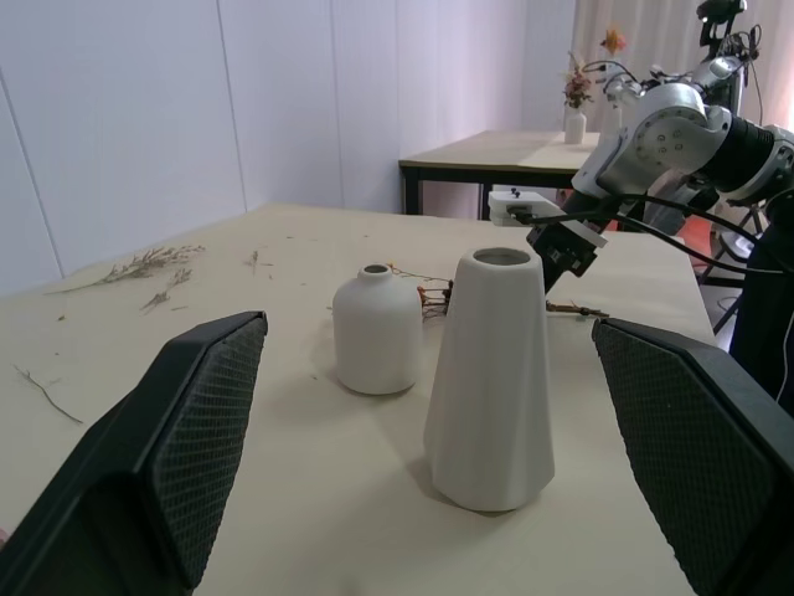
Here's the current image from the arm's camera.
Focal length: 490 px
Q: The tall vase at x=486, y=428 — how wide is it in reality? Reply in plain English.
A: About 0.060 m, judging by the image.
Q: Can u tell how long the tall vase at x=486, y=428 is
Reply in plain English.
A: Roughly 0.140 m.
Q: Depth of the tall vase at x=486, y=428 from the viewer? Reply in plain English.
A: Depth: 0.251 m.
